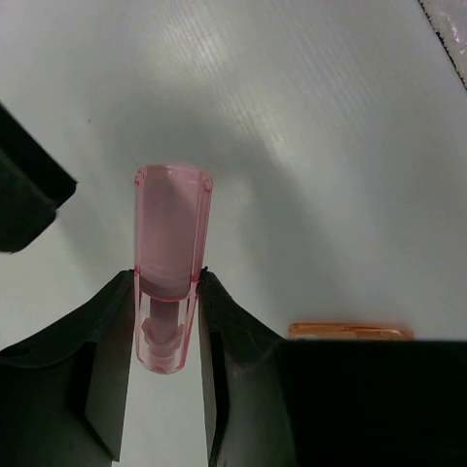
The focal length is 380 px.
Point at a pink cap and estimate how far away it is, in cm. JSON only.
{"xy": [172, 194], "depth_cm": 12.7}
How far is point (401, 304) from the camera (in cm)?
26.6
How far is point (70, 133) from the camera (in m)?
0.327
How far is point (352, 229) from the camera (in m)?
0.268
